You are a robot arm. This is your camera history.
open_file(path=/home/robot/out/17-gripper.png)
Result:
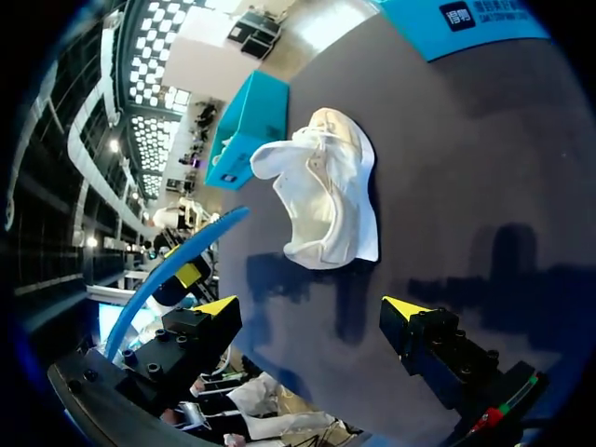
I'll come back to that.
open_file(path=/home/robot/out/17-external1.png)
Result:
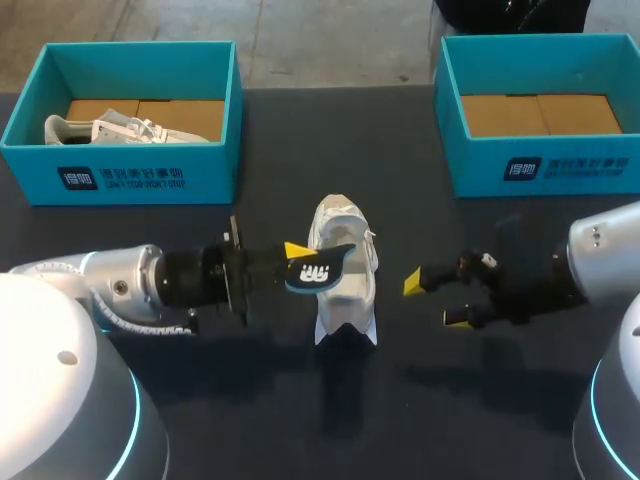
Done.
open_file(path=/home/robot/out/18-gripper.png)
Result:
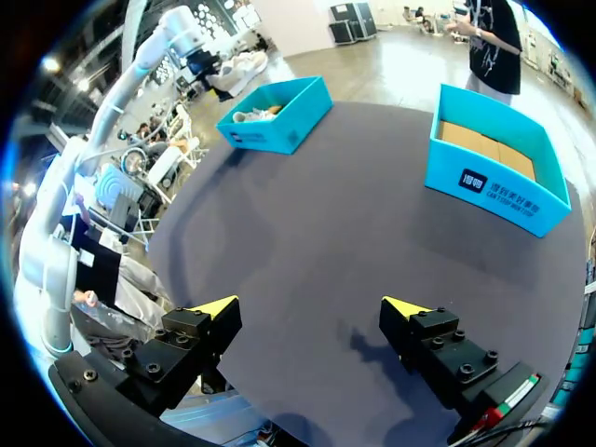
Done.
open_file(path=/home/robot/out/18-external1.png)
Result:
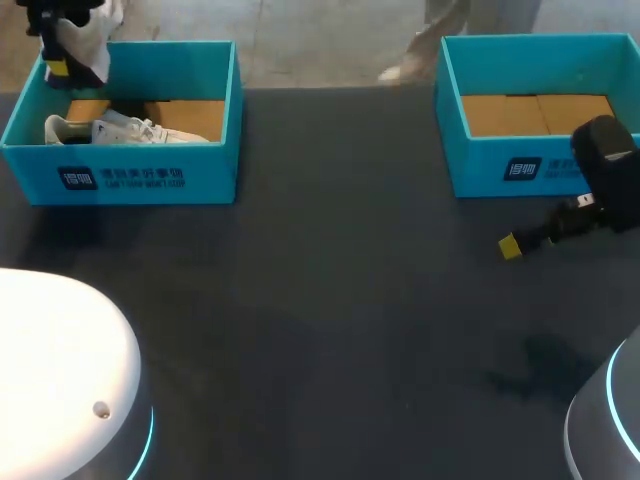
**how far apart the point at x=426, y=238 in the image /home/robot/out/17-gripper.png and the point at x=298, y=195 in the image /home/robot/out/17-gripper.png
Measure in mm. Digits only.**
186

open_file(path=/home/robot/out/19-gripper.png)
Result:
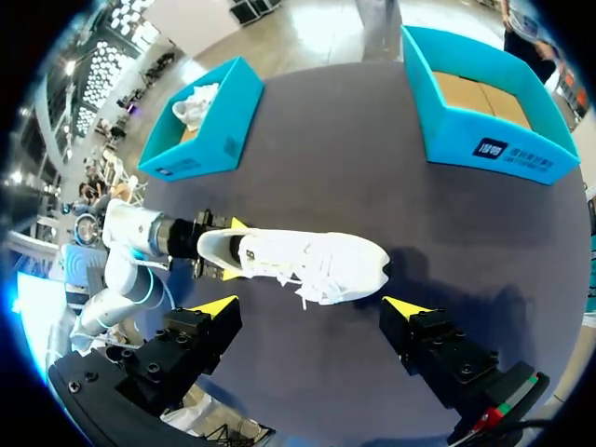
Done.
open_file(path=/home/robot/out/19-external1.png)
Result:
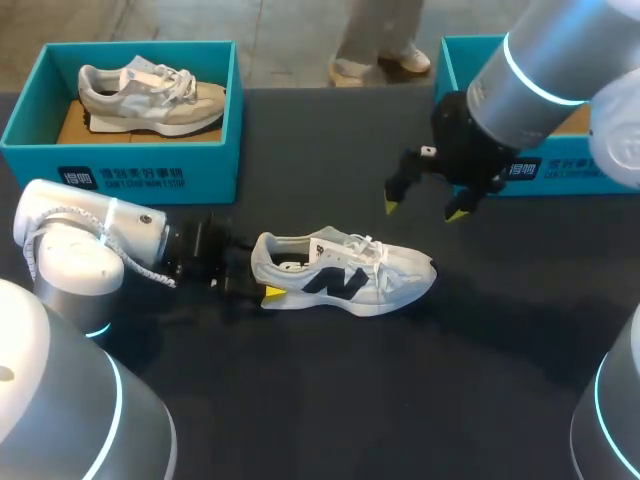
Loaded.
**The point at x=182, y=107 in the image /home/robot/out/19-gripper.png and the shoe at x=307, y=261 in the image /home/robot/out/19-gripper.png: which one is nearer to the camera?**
shoe at x=307, y=261 in the image /home/robot/out/19-gripper.png

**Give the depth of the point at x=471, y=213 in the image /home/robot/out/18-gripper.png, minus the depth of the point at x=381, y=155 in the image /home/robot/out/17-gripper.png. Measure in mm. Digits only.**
49

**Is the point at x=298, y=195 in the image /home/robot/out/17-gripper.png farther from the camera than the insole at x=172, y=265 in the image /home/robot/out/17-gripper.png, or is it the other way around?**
point at x=298, y=195 in the image /home/robot/out/17-gripper.png

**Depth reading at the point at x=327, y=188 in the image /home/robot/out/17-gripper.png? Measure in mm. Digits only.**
220

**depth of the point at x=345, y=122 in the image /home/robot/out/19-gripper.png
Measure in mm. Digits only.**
358

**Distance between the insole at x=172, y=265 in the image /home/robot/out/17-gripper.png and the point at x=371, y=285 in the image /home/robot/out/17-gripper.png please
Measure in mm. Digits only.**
251

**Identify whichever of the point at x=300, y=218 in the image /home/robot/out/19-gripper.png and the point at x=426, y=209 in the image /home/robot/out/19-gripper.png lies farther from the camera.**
point at x=300, y=218 in the image /home/robot/out/19-gripper.png

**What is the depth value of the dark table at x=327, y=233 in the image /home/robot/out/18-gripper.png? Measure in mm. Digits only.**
433

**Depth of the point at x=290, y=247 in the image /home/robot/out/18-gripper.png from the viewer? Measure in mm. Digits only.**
452

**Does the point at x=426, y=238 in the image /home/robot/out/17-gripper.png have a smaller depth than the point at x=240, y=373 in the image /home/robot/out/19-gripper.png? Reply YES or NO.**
YES

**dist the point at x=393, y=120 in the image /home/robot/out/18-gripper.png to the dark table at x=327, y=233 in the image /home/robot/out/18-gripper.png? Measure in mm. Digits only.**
432

